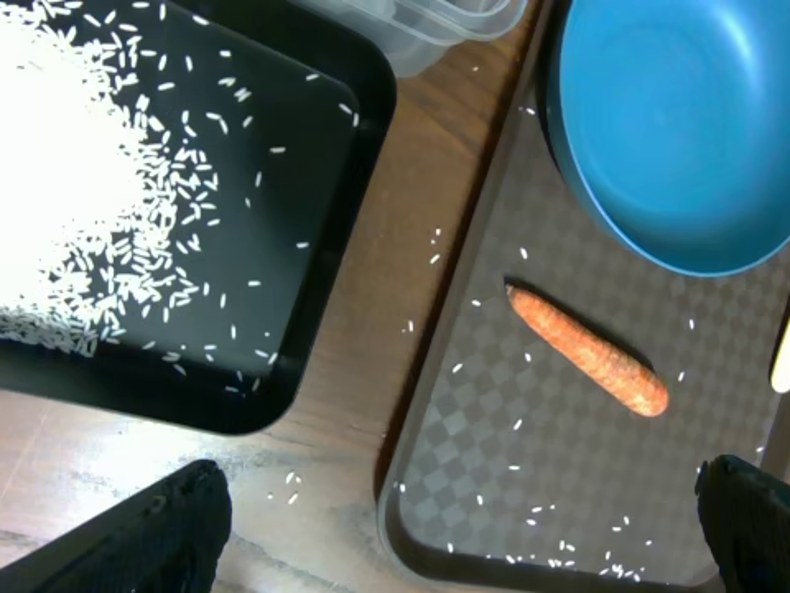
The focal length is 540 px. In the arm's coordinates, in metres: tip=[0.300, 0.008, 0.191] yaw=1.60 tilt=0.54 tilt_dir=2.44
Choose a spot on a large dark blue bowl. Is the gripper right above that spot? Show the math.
Large dark blue bowl: at (692, 81)
Where the gripper would land: (316, 339)
Offset right in the picture ~ 0.239 m
Offset up in the picture ~ 0.160 m
Picture right, in the arm's axes = (cos(yaw), sin(yaw)) = (cos(1.60), sin(1.60)) = (-0.029, 1.000)
Picture up, in the arm's axes = (-sin(yaw), cos(yaw)) = (-1.000, -0.029)
Move = offset right * picture right + offset up * picture up = 0.239 * (-0.029, 1.000) + 0.160 * (-1.000, -0.029) = (-0.167, 0.234) m
Goal = tip + move = (0.300, 0.008) + (-0.167, 0.234) = (0.133, 0.242) m
Length of the move = sqrt((-0.167)**2 + 0.234**2) = 0.287 m
Lined up (within 0.02 m)? 0.287 >= 0.02, so no
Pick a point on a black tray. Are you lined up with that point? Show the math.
Black tray: at (285, 43)
Where the gripper would land: (316, 339)
Offset right in the picture ~ -0.015 m
Offset up in the picture ~ 0.144 m
Picture right, in the arm's axes = (cos(yaw), sin(yaw)) = (cos(1.60), sin(1.60)) = (-0.029, 1.000)
Picture up, in the arm's axes = (-sin(yaw), cos(yaw)) = (-1.000, -0.029)
Move = offset right * picture right + offset up * picture up = -0.015 * (-0.029, 1.000) + 0.144 * (-1.000, -0.029) = (-0.144, -0.019) m
Goal = tip + move = (0.300, 0.008) + (-0.144, -0.019) = (0.156, -0.011) m
Length of the move = sqrt((-0.144)**2 + (-0.019)**2) = 0.145 m
Lined up (within 0.02 m)? 0.145 >= 0.02, so no
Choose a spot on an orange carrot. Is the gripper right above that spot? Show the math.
Orange carrot: at (596, 356)
Where the gripper would land: (316, 339)
Offset right in the picture ~ 0.164 m
Offset up in the picture ~ -0.016 m
Picture right, in the arm's axes = (cos(yaw), sin(yaw)) = (cos(1.60), sin(1.60)) = (-0.029, 1.000)
Picture up, in the arm's axes = (-sin(yaw), cos(yaw)) = (-1.000, -0.029)
Move = offset right * picture right + offset up * picture up = 0.164 * (-0.029, 1.000) + (-0.016) * (-1.000, -0.029) = (0.011, 0.164) m
Goal = tip + move = (0.300, 0.008) + (0.011, 0.164) = (0.311, 0.172) m
Length of the move = sqrt(0.011**2 + 0.164**2) = 0.164 m
Lined up (within 0.02 m)? 0.164 >= 0.02, so no
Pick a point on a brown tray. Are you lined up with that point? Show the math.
Brown tray: at (608, 462)
Where the gripper would land: (316, 339)
Offset right in the picture ~ 0.183 m
Offset up in the picture ~ -0.088 m
Picture right, in the arm's axes = (cos(yaw), sin(yaw)) = (cos(1.60), sin(1.60)) = (-0.029, 1.000)
Picture up, in the arm's axes = (-sin(yaw), cos(yaw)) = (-1.000, -0.029)
Move = offset right * picture right + offset up * picture up = 0.183 * (-0.029, 1.000) + (-0.088) * (-1.000, -0.029) = (0.083, 0.186) m
Goal = tip + move = (0.300, 0.008) + (0.083, 0.186) = (0.383, 0.194) m
Length of the move = sqrt(0.083**2 + 0.186**2) = 0.204 m
Lined up (within 0.02 m)? 0.204 >= 0.02, so no
